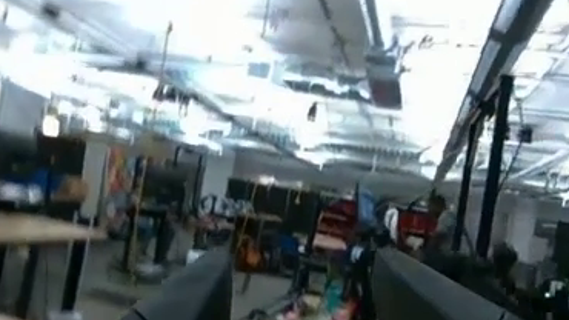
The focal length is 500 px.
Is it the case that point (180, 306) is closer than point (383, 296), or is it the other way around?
point (180, 306)

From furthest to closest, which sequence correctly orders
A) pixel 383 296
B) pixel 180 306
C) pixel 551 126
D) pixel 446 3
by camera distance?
pixel 551 126
pixel 446 3
pixel 383 296
pixel 180 306

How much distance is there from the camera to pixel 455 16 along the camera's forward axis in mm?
3881

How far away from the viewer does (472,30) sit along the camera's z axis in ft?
13.343

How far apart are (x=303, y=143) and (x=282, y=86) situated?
66.6 centimetres

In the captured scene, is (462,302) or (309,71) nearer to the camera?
(462,302)

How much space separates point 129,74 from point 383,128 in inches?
111.71

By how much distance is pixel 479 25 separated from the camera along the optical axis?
3.989 m

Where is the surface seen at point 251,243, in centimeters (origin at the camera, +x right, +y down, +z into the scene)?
(-37.3, 93.3, 548.2)

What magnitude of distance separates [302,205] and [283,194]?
23.6 centimetres

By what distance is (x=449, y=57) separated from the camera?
14.751ft

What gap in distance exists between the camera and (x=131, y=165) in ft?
17.894

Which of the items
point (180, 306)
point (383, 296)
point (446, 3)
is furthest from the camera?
point (446, 3)

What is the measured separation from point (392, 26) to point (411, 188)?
6.552 feet

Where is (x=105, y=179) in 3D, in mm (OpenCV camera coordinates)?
(-1950, 211, 5325)

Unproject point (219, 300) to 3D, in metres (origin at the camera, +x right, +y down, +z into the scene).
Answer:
(-0.011, 0.023, 0.082)

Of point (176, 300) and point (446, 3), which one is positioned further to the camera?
point (446, 3)

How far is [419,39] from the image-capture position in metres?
4.336

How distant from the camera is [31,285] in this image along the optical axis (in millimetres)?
3525

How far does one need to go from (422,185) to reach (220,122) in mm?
2347

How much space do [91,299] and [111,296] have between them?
0.213 meters

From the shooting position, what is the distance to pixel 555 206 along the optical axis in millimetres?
5102

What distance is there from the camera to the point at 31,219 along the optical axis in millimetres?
3738
